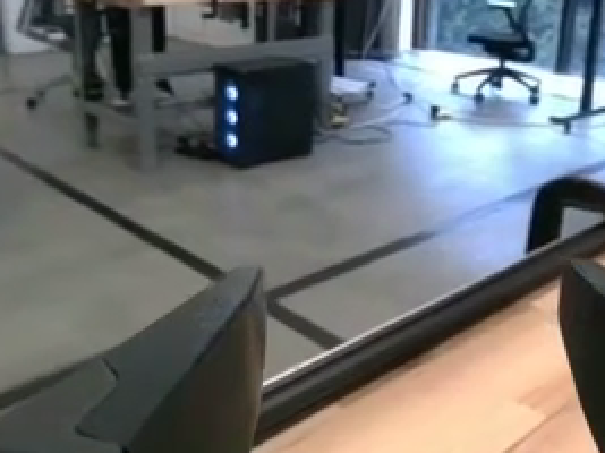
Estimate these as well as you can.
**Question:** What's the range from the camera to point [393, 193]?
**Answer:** 3.20m

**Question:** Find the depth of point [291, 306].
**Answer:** 2.25m

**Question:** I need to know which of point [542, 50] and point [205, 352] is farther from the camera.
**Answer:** Point [542, 50]

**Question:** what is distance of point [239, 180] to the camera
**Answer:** 3.34m

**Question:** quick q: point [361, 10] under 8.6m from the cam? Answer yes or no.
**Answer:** Yes

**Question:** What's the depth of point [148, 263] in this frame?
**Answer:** 2.53m

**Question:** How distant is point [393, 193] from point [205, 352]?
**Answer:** 3.15m

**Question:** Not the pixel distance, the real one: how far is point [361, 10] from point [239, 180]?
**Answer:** 2.11m

